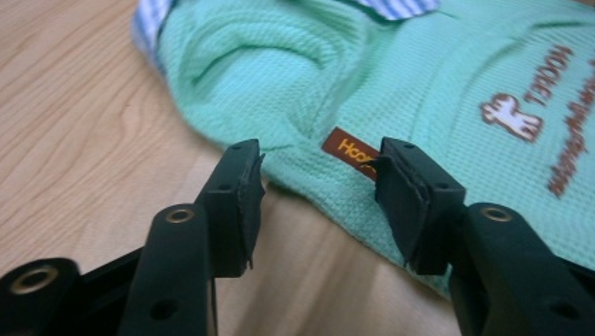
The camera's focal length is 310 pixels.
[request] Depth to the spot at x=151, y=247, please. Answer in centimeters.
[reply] About 6.0 centimeters.
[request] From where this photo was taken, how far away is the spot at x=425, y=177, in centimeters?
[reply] About 7.5 centimeters.
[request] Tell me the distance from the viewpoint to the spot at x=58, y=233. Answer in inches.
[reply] About 4.0 inches.
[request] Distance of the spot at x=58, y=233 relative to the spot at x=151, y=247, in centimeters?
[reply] About 6.6 centimeters.
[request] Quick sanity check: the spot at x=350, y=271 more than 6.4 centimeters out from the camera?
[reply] Yes.
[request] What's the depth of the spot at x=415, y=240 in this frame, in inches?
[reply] About 2.9 inches.
